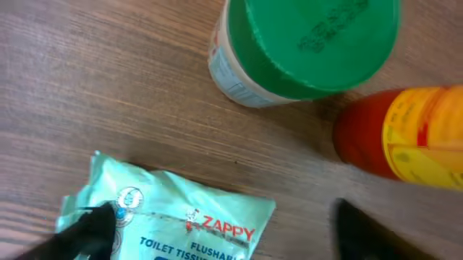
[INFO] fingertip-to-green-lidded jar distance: 69mm
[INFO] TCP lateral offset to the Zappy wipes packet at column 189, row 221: Left 24mm
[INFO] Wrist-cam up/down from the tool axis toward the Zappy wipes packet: Down
